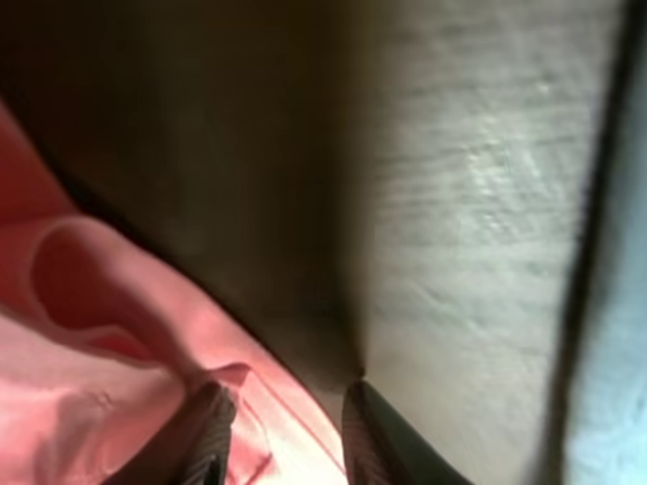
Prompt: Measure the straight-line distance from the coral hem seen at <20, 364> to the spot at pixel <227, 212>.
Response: 5.5 cm

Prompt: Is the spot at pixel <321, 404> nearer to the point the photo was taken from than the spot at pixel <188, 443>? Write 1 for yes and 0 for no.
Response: 0

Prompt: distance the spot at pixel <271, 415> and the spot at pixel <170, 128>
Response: 7.4 cm

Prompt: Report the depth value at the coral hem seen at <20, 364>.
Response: 7.8 cm

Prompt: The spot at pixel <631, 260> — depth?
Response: 6.2 cm

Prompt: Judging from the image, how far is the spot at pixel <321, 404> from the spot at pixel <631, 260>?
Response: 6.8 cm

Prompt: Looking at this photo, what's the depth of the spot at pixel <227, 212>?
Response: 6.0 cm

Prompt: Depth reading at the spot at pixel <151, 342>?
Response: 7.9 cm

